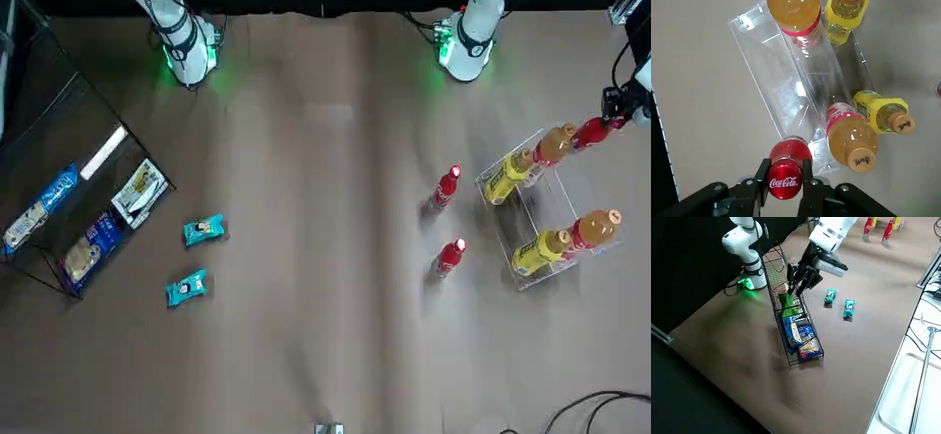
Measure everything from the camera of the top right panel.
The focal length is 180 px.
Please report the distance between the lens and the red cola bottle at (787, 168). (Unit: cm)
I'd say 12.4cm.
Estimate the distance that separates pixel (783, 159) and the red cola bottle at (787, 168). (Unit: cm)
Somewhere around 0.9cm.
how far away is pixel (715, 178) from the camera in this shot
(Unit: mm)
Roughly 565mm.
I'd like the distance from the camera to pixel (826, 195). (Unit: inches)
It's 4.0in away.
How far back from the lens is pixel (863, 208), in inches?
The camera is 3.3in from pixel (863, 208).
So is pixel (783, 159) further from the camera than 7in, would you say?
no
